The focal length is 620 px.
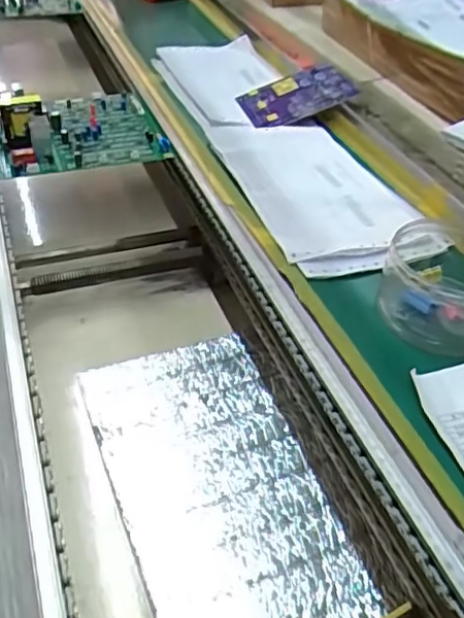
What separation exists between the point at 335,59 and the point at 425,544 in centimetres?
62.0

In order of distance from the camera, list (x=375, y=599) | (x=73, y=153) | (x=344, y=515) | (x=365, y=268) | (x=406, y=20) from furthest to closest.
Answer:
(x=406, y=20)
(x=73, y=153)
(x=365, y=268)
(x=344, y=515)
(x=375, y=599)

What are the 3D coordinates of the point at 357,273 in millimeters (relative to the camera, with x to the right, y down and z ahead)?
(104, -29, 509)

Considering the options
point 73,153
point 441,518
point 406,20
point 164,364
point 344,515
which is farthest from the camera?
point 406,20

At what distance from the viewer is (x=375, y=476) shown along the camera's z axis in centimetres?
37.9

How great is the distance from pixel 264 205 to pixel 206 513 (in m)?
0.273

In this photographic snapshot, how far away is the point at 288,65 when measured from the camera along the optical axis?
34.12 inches

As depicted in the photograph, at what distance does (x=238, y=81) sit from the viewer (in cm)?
78.0

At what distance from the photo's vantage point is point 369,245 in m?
0.529

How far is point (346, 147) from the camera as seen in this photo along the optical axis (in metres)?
0.685

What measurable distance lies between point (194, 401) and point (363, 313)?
16.4cm

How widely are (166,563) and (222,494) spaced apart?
0.211 feet

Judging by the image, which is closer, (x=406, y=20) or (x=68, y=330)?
(x=68, y=330)

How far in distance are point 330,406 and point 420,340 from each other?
9.5 cm

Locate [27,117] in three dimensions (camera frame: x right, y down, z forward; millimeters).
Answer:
(-213, -199, 647)

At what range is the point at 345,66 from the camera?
2.459 feet

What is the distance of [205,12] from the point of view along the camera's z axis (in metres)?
1.155

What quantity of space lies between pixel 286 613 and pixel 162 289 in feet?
1.163

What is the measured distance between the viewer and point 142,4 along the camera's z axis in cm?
112.4

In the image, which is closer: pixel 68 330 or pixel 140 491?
pixel 140 491

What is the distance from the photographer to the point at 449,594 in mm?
328

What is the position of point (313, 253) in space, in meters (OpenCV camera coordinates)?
(0.068, -0.046, 0.508)

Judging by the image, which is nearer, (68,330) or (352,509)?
(352,509)
